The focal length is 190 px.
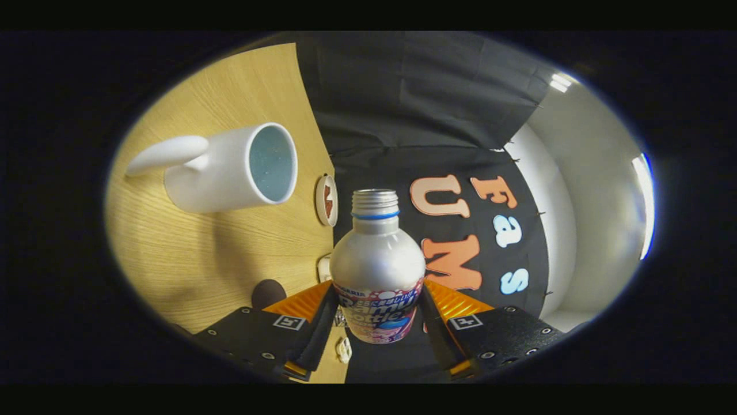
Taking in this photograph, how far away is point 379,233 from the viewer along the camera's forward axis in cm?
11.0

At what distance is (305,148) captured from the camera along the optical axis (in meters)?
0.462

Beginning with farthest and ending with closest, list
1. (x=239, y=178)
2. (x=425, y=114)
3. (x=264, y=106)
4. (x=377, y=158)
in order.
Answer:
(x=377, y=158), (x=425, y=114), (x=264, y=106), (x=239, y=178)

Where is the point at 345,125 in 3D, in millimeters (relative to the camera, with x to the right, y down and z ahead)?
(-129, -459, 747)

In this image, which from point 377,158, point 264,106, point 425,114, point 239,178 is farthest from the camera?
point 377,158

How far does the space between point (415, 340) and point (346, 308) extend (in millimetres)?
828

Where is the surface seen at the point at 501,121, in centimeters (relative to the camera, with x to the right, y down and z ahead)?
(70.9, -60.0, 74.1)

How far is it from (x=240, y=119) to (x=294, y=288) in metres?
0.365

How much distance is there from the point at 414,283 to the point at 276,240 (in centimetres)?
27.6

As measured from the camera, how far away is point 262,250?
0.250m

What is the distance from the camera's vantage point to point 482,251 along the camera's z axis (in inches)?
31.85

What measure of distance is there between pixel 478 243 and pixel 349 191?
70.6cm

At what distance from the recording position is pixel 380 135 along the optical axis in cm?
84.0

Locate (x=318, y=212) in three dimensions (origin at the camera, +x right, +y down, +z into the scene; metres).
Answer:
(-0.170, -0.010, 0.555)

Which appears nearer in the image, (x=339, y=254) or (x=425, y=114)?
(x=339, y=254)

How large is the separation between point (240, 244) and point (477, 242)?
934 mm

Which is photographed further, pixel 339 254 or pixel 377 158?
pixel 377 158

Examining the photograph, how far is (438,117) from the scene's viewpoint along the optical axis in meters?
0.744

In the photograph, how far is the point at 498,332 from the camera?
54 mm

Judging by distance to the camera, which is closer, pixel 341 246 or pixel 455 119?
pixel 341 246

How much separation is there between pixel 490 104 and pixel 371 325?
1.060 m

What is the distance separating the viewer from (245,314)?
6.9 centimetres

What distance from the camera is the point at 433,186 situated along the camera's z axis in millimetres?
917
